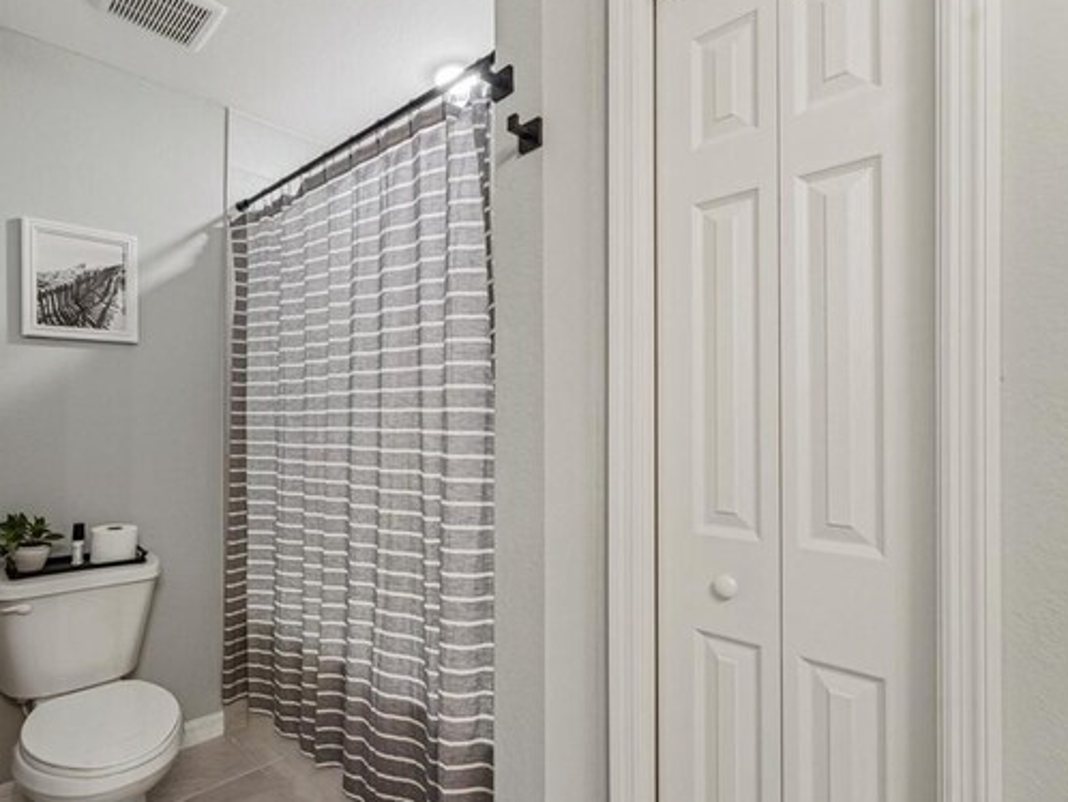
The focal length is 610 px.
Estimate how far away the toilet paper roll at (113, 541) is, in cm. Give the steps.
Edges: (89, 543), (138, 543)
Physical size ≈ 16.0 cm
Size in the image = 138 − 89 = 49 px
Distance = focal length × physical size / size in the image = 610 × 16.0 / 49 = 199.2 cm
